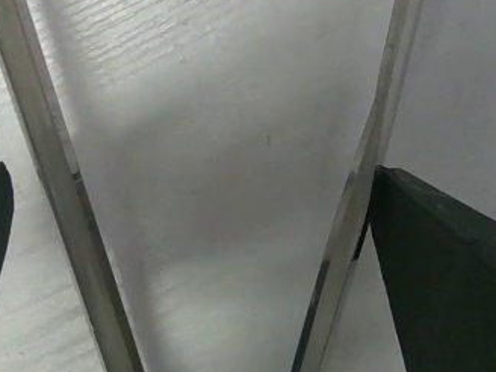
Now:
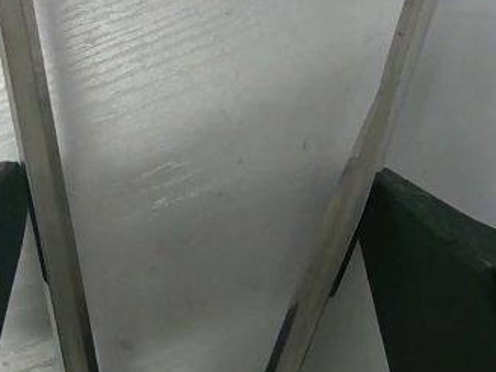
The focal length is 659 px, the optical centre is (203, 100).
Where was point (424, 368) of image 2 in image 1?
on the gripper
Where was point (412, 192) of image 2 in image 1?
on the gripper
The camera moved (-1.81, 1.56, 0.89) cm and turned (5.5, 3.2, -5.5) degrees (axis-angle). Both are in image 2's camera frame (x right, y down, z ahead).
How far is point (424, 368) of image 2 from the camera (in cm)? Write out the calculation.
In image 1: it moves with the camera, so can't triangulate
Depth by eye ≈ 11.0 cm
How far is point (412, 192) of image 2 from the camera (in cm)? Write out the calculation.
In image 1: it moves with the camera, so can't triangulate
Depth by eye ≈ 12.6 cm
